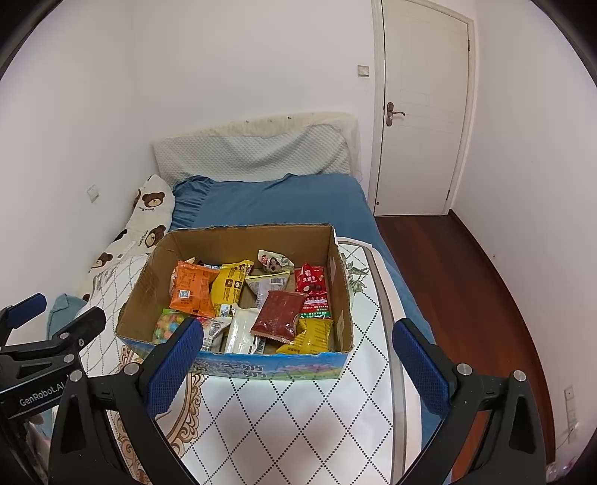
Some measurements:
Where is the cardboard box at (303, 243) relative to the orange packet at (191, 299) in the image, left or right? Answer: Right.
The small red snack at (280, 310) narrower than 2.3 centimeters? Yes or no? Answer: No.
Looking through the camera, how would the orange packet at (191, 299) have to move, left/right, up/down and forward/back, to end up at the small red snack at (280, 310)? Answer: 13.8 centimeters to the right, 0.8 centimeters down and 1.4 centimeters back.
